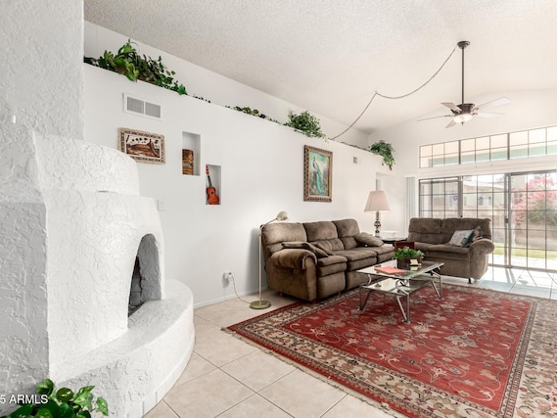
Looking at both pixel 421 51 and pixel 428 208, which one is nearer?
pixel 421 51

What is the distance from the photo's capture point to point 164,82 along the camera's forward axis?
3.13 metres

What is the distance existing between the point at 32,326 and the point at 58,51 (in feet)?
4.65

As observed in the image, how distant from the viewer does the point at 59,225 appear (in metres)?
1.44

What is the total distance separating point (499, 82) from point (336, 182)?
329 cm

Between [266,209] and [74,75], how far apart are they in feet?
9.30

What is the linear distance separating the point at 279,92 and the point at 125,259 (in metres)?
3.74

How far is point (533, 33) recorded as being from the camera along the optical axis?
3350 mm

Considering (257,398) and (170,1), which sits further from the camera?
(170,1)

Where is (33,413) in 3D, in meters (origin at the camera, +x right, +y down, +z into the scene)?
(-0.97, 0.81, 1.20)

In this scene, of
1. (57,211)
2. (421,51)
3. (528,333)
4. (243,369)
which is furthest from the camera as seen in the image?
(421,51)

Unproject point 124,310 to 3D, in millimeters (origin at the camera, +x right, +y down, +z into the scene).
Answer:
(-924, 615, 1803)

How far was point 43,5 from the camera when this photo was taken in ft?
5.30

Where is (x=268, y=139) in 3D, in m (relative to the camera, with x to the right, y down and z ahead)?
(-0.13, -1.01, 4.23)

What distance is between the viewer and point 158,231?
7.73 feet

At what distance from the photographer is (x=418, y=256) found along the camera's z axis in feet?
11.1

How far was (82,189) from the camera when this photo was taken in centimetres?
160

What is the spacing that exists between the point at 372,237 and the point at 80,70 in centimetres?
460

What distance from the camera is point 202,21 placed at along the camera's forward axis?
304 centimetres

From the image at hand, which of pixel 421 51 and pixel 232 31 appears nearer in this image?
pixel 232 31

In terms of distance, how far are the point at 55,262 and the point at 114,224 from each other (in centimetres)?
35

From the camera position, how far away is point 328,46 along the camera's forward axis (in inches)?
140

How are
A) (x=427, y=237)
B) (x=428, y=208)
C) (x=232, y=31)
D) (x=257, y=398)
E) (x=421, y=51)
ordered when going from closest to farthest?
(x=257, y=398) → (x=232, y=31) → (x=421, y=51) → (x=427, y=237) → (x=428, y=208)
